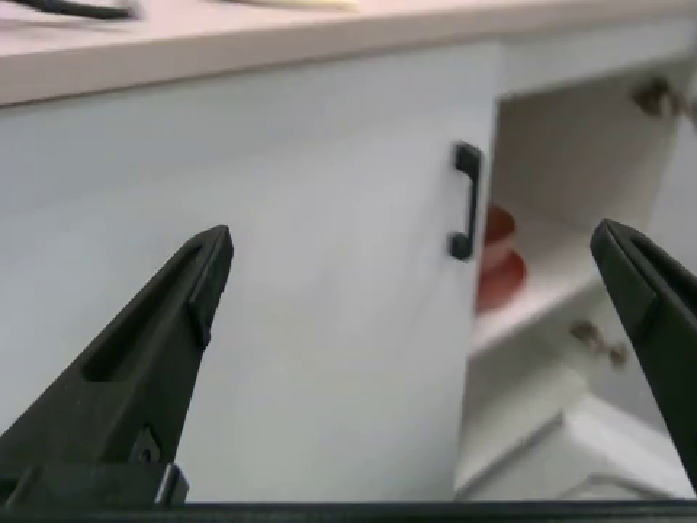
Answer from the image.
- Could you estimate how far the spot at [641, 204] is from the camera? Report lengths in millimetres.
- That's 655 mm.
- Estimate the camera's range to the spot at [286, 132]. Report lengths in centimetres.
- Maybe 27.6 cm.
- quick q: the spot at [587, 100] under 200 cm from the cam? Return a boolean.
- true
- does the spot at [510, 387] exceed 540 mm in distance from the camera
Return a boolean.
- true
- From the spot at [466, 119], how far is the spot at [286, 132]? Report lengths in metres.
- Somewhere around 0.149 m.
